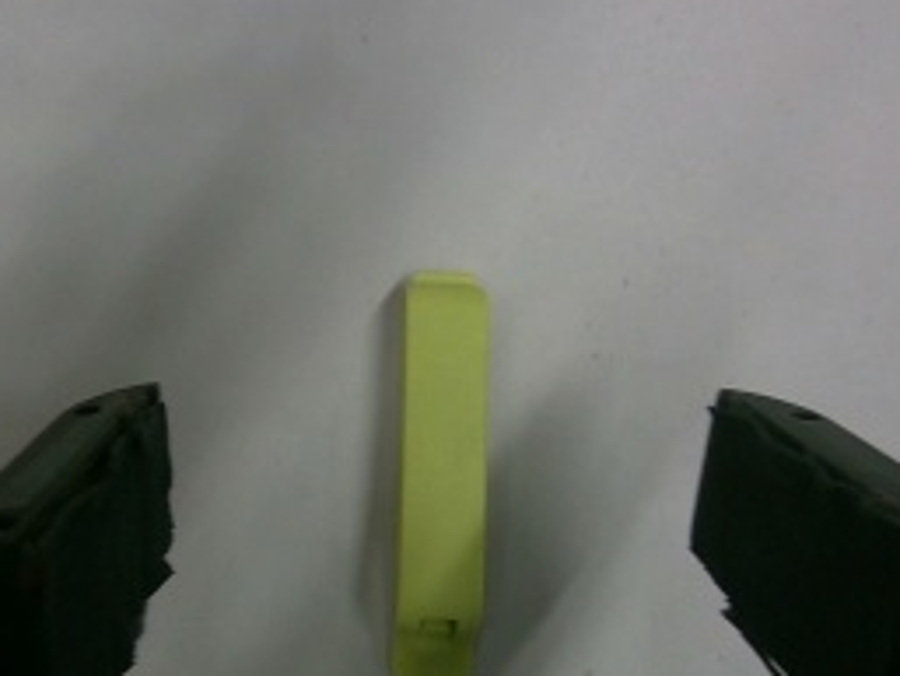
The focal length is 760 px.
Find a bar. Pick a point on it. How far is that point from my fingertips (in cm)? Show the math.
Where the fingertips would meet: pixel (429, 460), depth ≈ 11.4 cm
Bar: pixel (446, 492), depth ≈ 11.9 cm
Ahead = object depth - fingertip depth = 11.9 - 11.4 = 0.5 cm
Right of the fingertips ≈ 0.3 cm
Down from the fingertips ≈ 0.5 cm
Distance = √(ahead² + right² + down²) = √(0.5² + 0.3² + 0.5²) = 0.8 cm
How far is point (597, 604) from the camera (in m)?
0.128
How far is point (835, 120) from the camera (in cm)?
13.2
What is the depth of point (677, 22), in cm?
13.3
